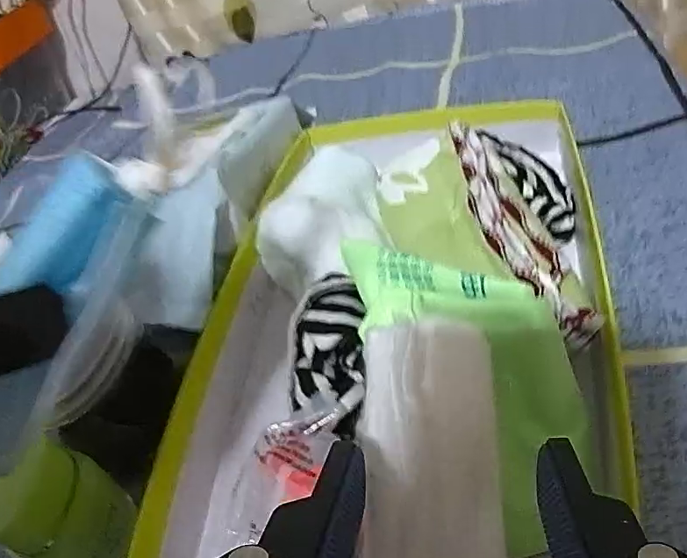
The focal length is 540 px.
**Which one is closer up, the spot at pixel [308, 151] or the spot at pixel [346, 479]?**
spot at pixel [346, 479]

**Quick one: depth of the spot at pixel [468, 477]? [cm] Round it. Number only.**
13

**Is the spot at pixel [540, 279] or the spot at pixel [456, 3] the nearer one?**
spot at pixel [540, 279]

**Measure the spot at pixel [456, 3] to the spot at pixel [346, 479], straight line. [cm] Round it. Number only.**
58

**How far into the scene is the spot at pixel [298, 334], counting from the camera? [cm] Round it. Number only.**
21

